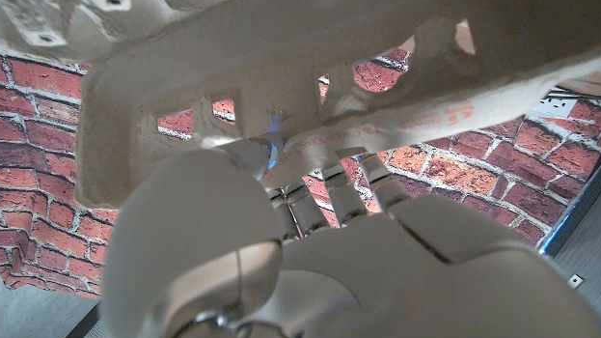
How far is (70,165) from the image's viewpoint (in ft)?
1.822

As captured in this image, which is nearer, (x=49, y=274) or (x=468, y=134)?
(x=468, y=134)

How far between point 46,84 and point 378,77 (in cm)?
77.9

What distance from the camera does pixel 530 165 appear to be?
0.567 meters

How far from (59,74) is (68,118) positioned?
0.094m

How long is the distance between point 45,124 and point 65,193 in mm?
176

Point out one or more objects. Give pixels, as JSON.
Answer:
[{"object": "lid", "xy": [279, 84]}]

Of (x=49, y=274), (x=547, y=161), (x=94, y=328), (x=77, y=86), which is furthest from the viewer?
(x=94, y=328)

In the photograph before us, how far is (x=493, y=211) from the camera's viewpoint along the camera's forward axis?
23.65 inches

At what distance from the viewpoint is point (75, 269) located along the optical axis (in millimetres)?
609

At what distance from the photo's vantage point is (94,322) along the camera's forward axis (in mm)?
1182

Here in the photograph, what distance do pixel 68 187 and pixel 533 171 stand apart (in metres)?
1.235

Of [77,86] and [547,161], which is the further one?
[547,161]

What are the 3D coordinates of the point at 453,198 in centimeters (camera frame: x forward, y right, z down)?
(58.9, 40.8, 7.3)

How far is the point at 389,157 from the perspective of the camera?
1.813 ft

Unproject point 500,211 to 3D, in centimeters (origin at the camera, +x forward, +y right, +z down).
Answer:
(60.7, 54.5, 10.6)

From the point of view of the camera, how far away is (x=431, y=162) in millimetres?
559

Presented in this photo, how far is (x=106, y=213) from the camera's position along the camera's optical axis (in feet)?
1.844
